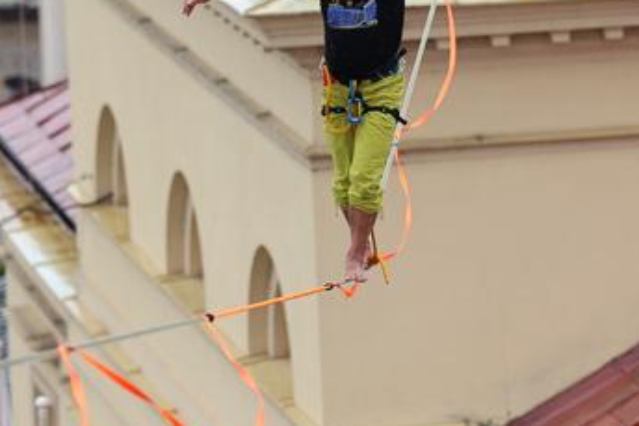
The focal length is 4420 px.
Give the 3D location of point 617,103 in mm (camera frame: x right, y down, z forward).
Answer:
(1999, -735, 29665)

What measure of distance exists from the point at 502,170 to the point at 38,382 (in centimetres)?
1204

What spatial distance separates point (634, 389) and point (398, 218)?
1.99m

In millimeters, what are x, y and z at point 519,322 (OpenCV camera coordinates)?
(1370, 752, 30365)

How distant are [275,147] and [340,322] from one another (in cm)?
141

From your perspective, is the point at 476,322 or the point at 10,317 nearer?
the point at 476,322

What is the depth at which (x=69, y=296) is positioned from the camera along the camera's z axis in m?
40.6

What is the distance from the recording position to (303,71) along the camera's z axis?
29382 millimetres

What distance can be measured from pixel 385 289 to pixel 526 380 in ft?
3.94

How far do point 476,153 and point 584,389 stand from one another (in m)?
1.89

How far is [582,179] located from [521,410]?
1716mm

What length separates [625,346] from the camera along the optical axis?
30.5 meters

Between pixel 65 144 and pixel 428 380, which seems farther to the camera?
pixel 65 144

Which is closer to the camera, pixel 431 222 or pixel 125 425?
pixel 431 222

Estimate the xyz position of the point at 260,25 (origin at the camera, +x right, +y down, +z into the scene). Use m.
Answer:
(-0.38, -1.21, 28.48)

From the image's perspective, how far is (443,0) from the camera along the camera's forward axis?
2847 cm

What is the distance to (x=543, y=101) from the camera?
2958 centimetres

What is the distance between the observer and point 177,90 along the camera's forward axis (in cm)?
3491

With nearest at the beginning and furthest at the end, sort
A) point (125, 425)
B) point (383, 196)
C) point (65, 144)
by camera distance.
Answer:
point (383, 196) → point (125, 425) → point (65, 144)

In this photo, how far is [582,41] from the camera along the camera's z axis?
29.2 metres

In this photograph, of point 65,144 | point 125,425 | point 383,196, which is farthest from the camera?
point 65,144

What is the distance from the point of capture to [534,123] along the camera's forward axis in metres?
29.7

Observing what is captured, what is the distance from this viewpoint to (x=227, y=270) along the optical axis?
33503 mm
